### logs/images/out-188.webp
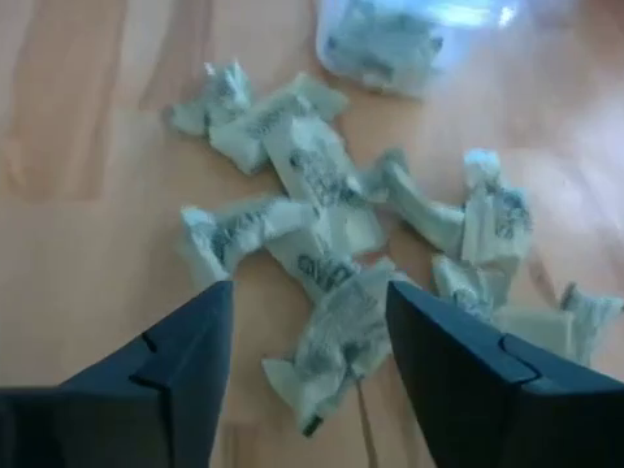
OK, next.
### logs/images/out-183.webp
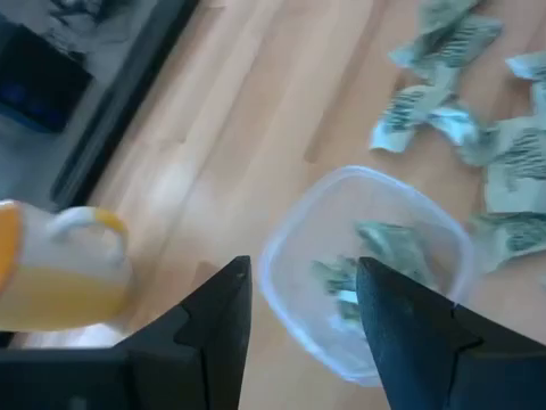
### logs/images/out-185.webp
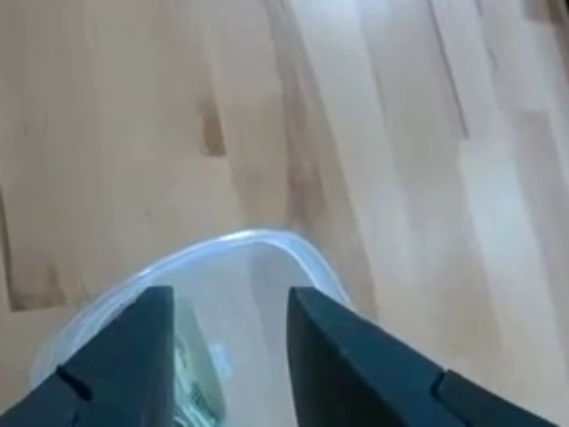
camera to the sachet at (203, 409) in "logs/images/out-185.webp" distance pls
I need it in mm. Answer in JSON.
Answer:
{"result_mm": 218}
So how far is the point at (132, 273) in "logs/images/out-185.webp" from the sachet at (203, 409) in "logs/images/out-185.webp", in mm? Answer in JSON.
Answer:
{"result_mm": 50}
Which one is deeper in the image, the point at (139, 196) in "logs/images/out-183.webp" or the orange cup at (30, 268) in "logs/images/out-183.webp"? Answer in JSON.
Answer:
{"result": "point at (139, 196) in \"logs/images/out-183.webp\""}
